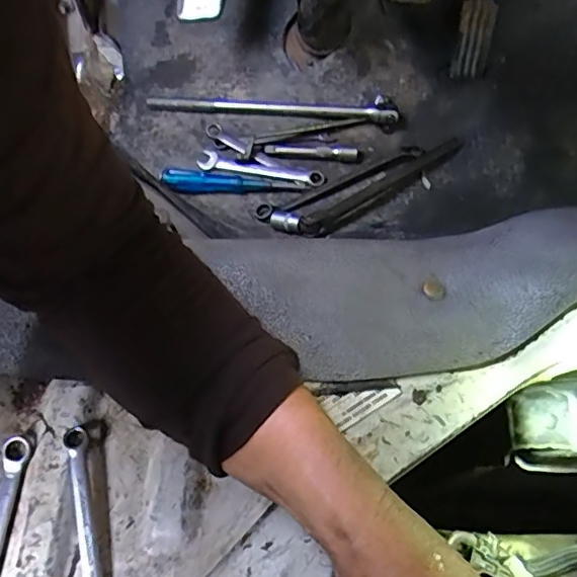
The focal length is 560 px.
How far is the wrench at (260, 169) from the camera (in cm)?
77.3
